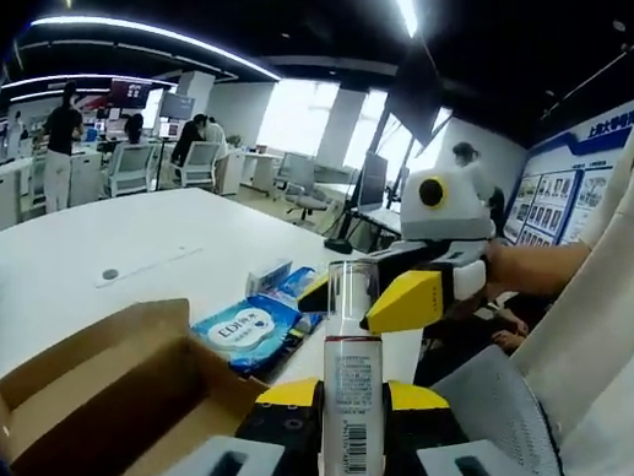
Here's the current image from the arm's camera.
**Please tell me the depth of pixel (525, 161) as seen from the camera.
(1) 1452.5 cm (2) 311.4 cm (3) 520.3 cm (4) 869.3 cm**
(2)

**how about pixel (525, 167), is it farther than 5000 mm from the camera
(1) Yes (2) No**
(2)

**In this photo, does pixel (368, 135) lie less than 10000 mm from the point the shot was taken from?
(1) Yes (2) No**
(1)

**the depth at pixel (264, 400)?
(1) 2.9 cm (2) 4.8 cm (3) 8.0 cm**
(3)

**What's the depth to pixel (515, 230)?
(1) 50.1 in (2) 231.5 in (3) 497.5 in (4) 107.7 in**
(4)

